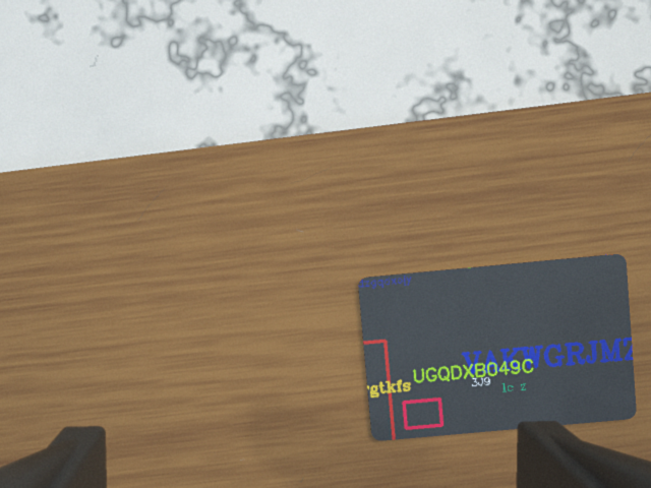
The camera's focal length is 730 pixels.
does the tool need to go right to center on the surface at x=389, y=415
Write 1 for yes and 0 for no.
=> 1
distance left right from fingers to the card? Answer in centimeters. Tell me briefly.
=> 6.5 centimeters right.
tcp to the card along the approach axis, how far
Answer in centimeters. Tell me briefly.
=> Approximately 7.9 centimeters.
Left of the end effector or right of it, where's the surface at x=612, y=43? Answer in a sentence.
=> It's right for the surface at x=612, y=43.
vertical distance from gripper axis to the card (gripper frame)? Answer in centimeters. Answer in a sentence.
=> Shift 0.8 centimeters up to line up.
